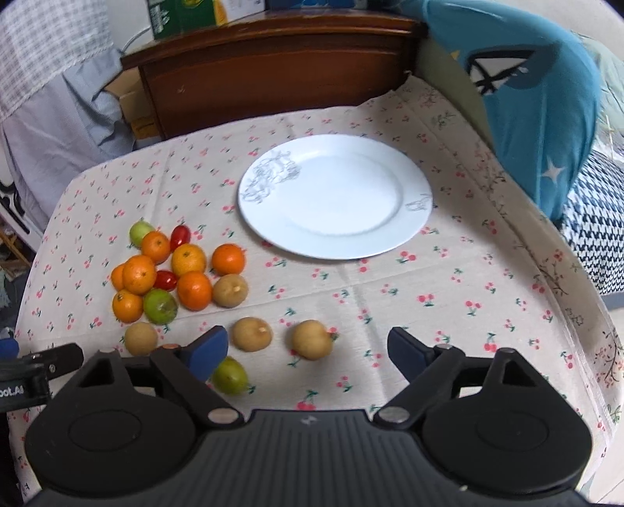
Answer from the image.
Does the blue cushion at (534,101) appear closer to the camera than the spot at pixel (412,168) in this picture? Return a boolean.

True

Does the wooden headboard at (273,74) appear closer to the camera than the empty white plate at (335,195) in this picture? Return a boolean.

False

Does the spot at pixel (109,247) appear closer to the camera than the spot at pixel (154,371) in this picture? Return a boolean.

False

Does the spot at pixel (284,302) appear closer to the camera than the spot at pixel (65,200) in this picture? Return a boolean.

True

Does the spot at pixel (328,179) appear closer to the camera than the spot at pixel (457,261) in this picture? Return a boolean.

False

